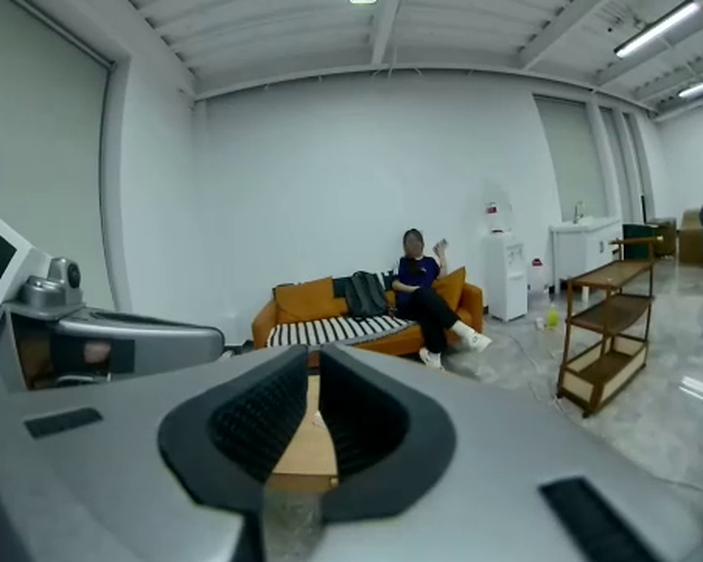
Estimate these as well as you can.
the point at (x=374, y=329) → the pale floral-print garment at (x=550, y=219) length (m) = not in frame
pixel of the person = (x=423, y=293)
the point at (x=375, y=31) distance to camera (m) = 1.35
